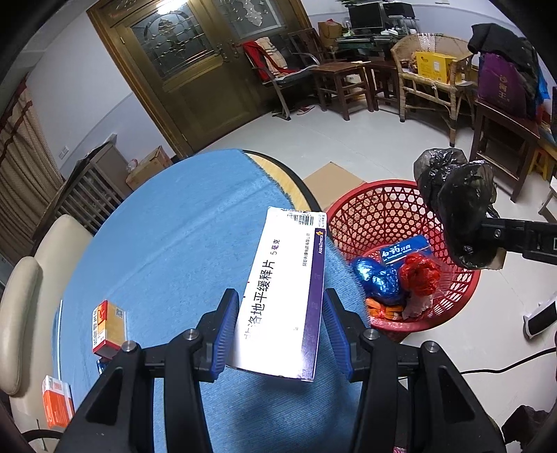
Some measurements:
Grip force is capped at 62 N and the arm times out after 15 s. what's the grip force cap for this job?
The grip force is capped at 62 N.
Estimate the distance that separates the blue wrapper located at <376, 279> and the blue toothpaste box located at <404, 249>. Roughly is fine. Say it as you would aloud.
Seventy-eight millimetres.
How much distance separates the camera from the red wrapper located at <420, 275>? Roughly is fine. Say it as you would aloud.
Two hundred fifty-two millimetres.
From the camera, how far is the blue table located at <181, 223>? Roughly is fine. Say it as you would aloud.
Three hundred sixty-eight millimetres.
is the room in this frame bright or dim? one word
Bright
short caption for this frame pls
Gripper holding a white medicine box
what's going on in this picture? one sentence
A black gripper holds a white and purple box over a blue-covered table, while another gripper at the right holds a black plastic bag near a red basket.
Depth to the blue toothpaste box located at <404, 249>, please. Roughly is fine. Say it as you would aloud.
Three hundred twenty-four millimetres.
